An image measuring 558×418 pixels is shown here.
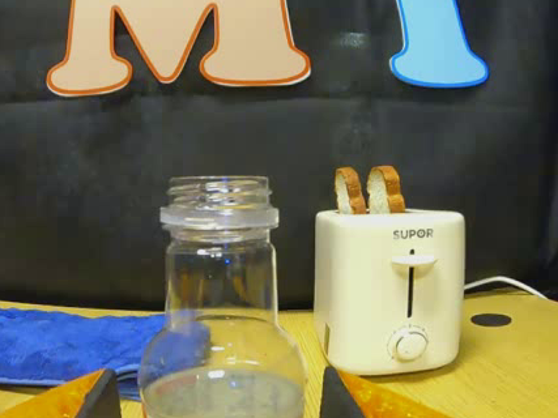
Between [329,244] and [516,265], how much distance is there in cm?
43.0

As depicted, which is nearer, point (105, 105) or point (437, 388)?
point (437, 388)

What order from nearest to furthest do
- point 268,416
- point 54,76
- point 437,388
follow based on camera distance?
point 268,416, point 437,388, point 54,76

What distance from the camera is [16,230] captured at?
580 millimetres

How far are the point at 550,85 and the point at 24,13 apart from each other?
0.932 m

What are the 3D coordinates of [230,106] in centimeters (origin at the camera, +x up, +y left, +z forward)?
(17.1, 6.9, 58.9)

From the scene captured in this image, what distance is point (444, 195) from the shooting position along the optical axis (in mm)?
616

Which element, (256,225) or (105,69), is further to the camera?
(105,69)

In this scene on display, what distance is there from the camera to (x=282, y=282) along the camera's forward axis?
0.634m

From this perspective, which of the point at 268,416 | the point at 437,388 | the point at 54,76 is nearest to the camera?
the point at 268,416

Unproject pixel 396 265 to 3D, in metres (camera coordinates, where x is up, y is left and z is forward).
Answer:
(-0.059, -0.108, 0.367)

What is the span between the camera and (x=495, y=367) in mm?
376

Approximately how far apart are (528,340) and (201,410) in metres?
0.472

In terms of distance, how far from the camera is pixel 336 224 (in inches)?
16.11

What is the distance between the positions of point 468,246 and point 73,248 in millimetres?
637

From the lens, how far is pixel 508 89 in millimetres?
600

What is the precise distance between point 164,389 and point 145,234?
1.627ft

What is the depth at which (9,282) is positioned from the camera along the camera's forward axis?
0.594 m

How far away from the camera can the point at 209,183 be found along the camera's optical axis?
148 mm

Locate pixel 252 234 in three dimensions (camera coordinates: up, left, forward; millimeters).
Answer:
(-10, 9, 146)

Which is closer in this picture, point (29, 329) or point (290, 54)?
point (29, 329)

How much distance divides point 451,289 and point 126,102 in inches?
20.54

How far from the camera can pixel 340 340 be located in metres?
0.395
